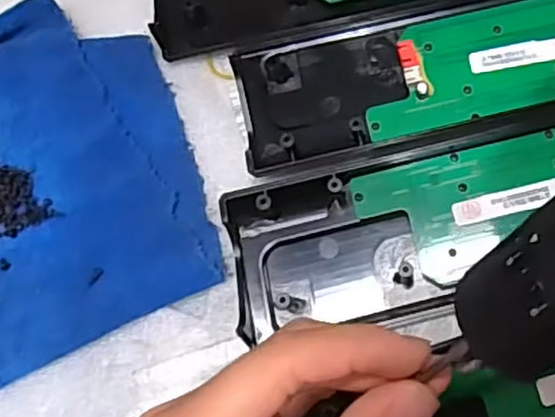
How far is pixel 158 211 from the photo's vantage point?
0.31 meters

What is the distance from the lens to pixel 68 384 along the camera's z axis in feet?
1.01

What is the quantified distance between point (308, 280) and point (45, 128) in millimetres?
142

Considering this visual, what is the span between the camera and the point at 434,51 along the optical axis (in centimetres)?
29.8

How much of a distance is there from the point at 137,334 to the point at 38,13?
160 mm

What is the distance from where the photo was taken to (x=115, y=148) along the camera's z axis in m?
0.32

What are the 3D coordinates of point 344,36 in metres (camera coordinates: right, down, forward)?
(0.033, -0.084, 0.317)

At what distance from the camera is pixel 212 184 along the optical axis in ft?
1.03

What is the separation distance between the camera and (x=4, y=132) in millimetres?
336

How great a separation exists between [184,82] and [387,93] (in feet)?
0.32

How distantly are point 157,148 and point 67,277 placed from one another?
0.215 feet

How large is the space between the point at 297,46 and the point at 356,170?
71 mm

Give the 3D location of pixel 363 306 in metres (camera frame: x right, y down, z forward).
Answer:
(0.038, 0.040, 0.287)

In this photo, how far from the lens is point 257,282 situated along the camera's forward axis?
11.72 inches

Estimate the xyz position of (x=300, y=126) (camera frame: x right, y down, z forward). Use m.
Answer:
(0.012, -0.038, 0.310)

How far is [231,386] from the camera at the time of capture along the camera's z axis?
199mm

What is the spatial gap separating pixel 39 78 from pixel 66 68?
0.048 ft

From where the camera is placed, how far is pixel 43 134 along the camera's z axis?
33.1cm
